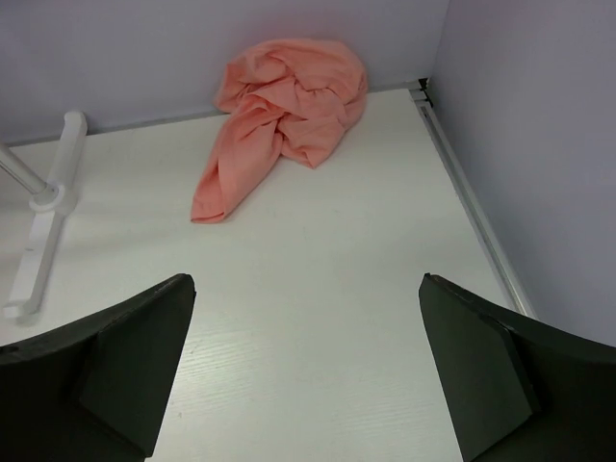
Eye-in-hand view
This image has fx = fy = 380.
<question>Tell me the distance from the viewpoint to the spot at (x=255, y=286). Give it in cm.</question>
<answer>49 centimetres</answer>
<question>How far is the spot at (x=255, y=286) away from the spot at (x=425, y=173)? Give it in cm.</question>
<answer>31 centimetres</answer>
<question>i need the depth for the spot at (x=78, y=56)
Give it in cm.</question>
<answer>58 centimetres</answer>
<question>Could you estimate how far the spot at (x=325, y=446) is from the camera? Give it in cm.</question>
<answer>39 centimetres</answer>
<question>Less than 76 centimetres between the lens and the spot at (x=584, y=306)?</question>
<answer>yes</answer>
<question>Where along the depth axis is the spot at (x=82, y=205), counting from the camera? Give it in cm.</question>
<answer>58 centimetres</answer>
